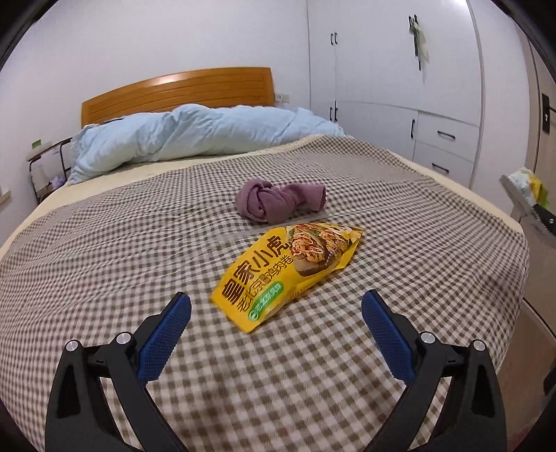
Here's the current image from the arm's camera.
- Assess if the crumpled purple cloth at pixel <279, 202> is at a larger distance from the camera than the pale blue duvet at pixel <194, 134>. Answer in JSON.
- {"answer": false}
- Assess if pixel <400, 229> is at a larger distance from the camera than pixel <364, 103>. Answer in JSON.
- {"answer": false}
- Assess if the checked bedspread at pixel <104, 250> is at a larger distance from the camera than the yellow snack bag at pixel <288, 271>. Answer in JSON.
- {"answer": true}
